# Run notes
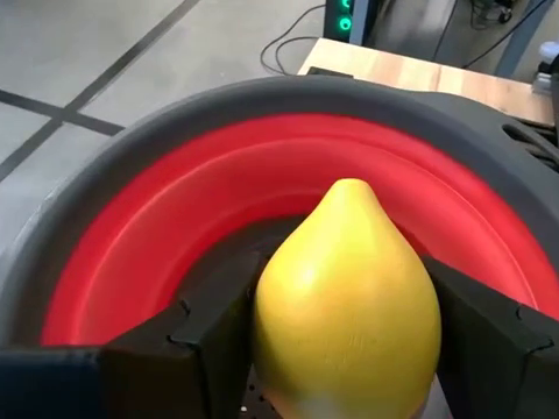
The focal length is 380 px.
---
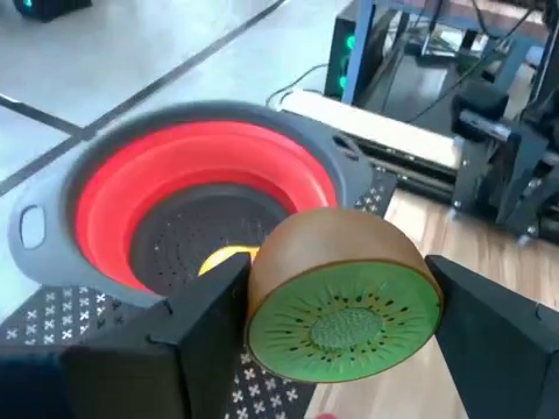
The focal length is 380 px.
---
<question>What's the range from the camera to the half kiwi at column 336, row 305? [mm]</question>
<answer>85 millimetres</answer>
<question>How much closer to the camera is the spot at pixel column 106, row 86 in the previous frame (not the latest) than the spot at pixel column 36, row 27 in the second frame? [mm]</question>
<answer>823 millimetres</answer>
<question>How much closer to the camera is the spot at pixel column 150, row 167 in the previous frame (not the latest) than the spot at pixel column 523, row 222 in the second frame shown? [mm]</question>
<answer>144 millimetres</answer>
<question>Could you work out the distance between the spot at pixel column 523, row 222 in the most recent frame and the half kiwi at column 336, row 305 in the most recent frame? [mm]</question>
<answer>284 millimetres</answer>
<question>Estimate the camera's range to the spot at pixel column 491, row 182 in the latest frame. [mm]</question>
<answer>544 millimetres</answer>
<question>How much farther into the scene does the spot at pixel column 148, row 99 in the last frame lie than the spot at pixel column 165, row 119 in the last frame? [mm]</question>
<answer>1886 millimetres</answer>
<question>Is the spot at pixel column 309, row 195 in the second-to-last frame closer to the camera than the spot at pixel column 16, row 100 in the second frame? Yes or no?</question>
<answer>Yes</answer>
